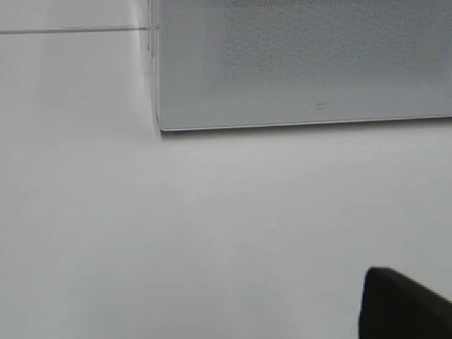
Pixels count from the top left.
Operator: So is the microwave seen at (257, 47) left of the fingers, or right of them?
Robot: right
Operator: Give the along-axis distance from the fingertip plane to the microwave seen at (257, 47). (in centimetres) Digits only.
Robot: 36.3
